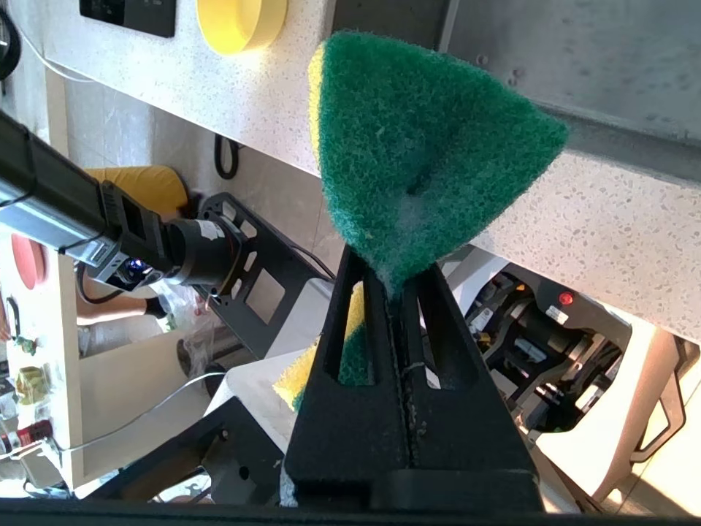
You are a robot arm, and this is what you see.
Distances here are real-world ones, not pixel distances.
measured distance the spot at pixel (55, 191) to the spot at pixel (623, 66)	57 centimetres.
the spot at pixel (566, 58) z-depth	54 centimetres.
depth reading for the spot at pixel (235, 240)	64 centimetres.
